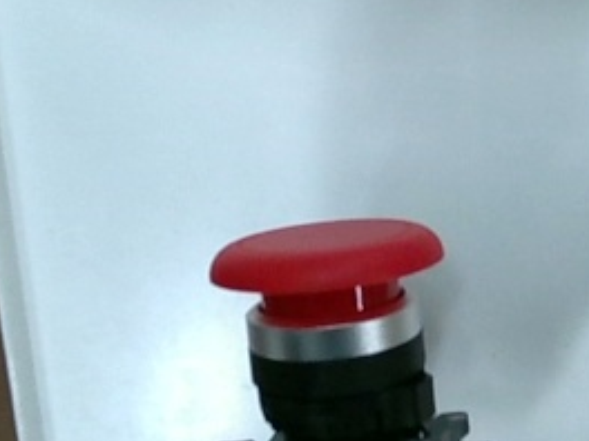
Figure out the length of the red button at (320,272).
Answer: 0.038 meters
